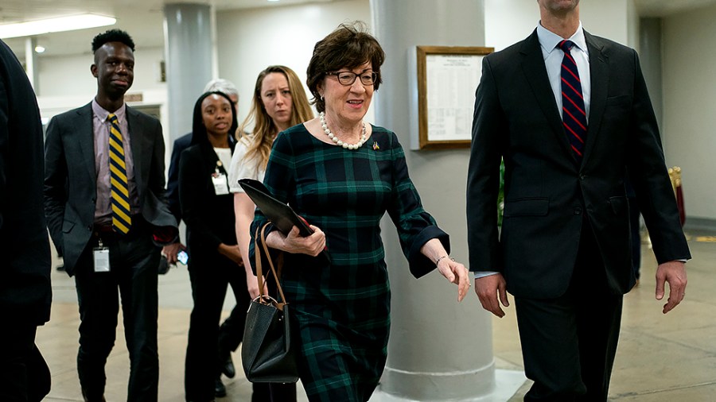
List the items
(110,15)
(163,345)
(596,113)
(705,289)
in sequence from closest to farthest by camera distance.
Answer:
(596,113)
(163,345)
(705,289)
(110,15)

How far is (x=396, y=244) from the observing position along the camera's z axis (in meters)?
4.54

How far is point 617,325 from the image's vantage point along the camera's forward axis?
2840mm

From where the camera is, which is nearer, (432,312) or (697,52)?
(432,312)

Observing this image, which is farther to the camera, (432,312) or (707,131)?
(707,131)

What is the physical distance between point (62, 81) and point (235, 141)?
1474 cm

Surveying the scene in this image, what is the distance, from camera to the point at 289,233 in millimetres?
2539

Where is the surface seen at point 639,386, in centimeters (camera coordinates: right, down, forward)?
(173, 114, 497)

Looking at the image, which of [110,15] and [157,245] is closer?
[157,245]

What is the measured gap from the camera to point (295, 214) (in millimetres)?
2436

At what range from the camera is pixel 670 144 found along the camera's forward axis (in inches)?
626

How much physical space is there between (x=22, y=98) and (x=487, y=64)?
157 centimetres

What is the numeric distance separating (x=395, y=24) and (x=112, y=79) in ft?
5.04

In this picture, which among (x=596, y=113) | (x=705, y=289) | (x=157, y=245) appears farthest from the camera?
(x=705, y=289)

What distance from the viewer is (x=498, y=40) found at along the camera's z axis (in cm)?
1238

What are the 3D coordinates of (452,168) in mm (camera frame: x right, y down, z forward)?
(526, -180, 4504)

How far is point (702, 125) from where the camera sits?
15.1 metres

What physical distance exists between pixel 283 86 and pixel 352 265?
150cm

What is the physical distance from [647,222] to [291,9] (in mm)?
11618

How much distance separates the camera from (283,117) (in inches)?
155

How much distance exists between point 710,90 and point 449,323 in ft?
40.0

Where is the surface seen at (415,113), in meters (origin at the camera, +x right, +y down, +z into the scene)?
(0.31, -0.48, 4.41)

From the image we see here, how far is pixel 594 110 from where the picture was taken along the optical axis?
268cm
